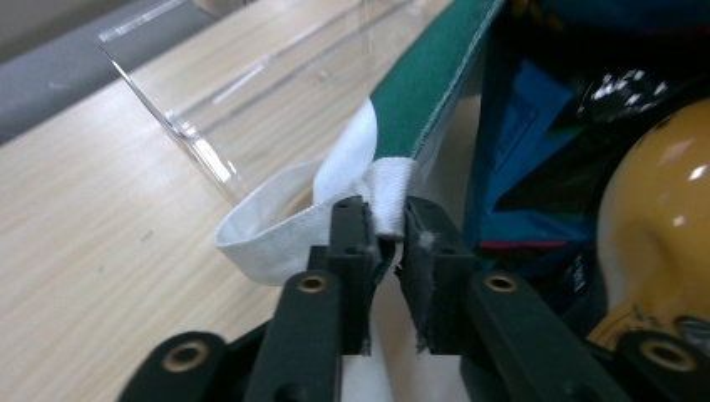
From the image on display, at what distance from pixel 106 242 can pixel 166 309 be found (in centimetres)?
8.1

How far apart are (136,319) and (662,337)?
24.4 centimetres

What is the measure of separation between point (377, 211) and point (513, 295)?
47 mm

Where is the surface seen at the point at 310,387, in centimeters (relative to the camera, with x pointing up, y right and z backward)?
(-2.5, -0.6, -4.8)

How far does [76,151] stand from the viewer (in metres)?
0.320

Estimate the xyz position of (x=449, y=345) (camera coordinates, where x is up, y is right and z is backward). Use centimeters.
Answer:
(-3.1, 2.0, -7.7)

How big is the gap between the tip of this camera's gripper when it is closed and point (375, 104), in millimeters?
57

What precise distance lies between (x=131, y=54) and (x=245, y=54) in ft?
0.383

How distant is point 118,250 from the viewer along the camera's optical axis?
9.76 inches

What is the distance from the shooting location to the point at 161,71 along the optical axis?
1.214 feet

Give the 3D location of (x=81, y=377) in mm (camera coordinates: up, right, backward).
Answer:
(-98, -153, -201)

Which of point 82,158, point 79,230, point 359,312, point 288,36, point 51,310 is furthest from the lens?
point 288,36

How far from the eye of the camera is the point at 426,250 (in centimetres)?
8.0

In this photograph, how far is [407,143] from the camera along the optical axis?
126 millimetres

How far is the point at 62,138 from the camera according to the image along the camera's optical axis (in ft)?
1.101

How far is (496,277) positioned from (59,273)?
289mm

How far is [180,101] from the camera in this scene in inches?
13.13

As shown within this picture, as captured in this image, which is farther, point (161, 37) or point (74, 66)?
point (74, 66)

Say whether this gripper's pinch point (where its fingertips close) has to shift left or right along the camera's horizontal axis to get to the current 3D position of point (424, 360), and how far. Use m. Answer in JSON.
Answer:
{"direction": "right", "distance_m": 0.024}

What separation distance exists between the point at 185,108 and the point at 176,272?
0.165m

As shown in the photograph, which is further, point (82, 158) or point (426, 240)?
point (82, 158)

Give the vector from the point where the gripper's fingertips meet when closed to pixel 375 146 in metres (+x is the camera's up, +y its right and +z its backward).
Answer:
(0.028, -0.002, -0.022)

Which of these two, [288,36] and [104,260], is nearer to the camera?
[104,260]

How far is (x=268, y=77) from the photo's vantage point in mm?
331

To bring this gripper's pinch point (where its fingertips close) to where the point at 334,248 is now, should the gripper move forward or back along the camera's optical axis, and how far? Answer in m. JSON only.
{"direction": "back", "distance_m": 0.033}

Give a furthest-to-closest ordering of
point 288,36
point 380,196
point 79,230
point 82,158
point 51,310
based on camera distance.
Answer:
point 288,36 > point 82,158 > point 79,230 > point 51,310 > point 380,196

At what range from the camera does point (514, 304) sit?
0.064 meters
